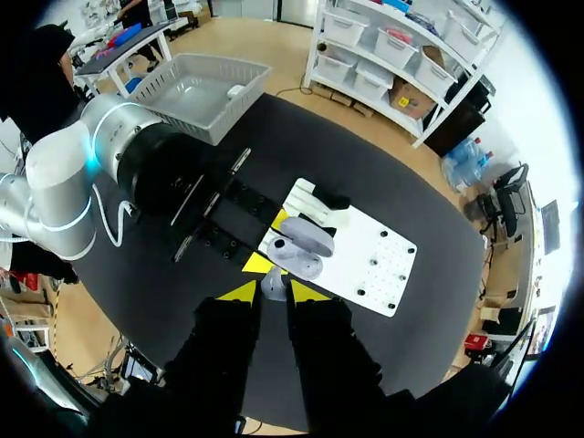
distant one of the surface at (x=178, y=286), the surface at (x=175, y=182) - the surface at (x=178, y=286)
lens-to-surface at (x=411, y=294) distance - 31.0cm
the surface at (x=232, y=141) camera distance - 38.5cm
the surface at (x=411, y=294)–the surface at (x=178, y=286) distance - 45.5cm
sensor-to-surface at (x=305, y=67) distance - 160.6cm
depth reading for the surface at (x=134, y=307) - 26.4cm
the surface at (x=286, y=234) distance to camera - 15.6cm
